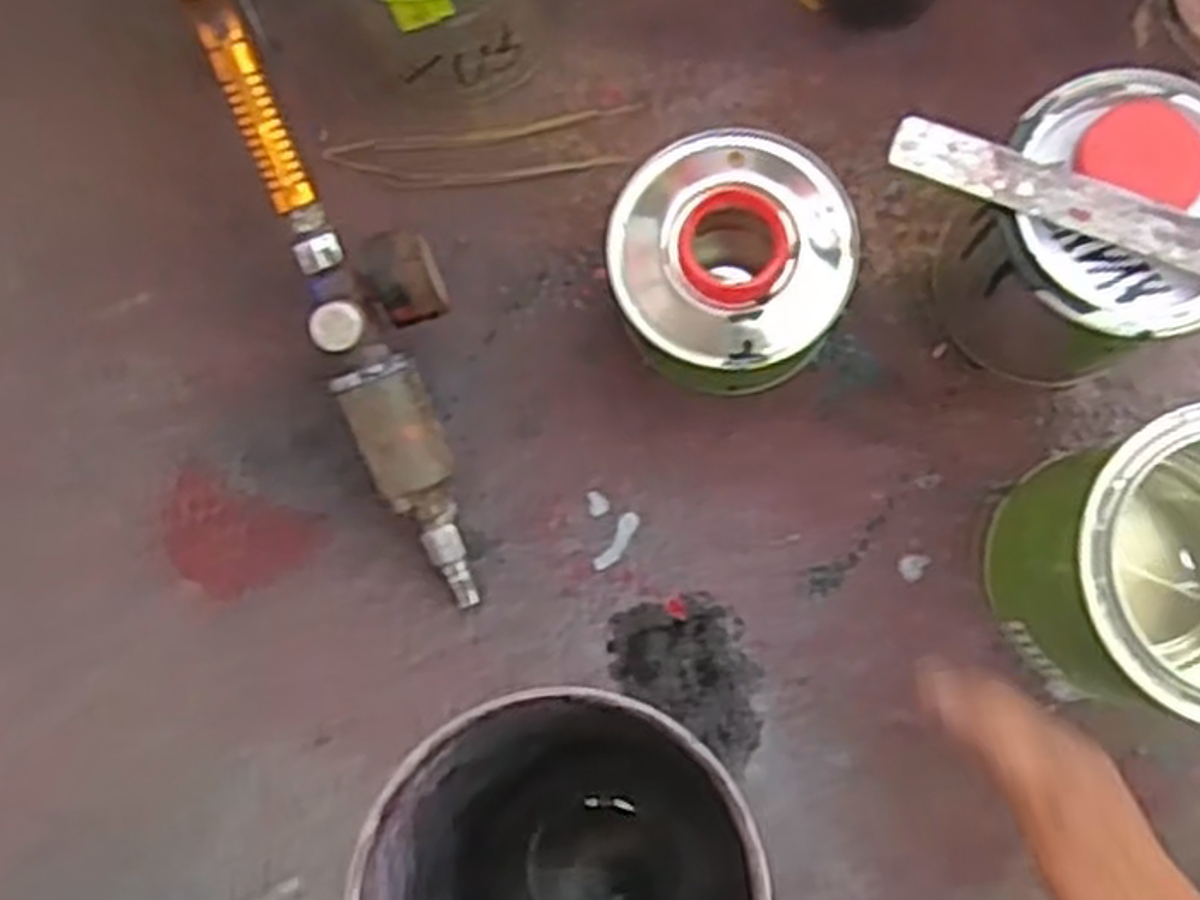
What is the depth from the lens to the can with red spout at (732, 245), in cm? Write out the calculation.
Edges: (732, 128), (732, 393)
Real span across the view ≈ 11.4 cm
Span in the image = 393 - 128 = 265 px
Focal length ≈ 1200 px
Distance from the camera = focal length · real span / span in the image = 1200 · 11.4 / 265 = 51.6 cm
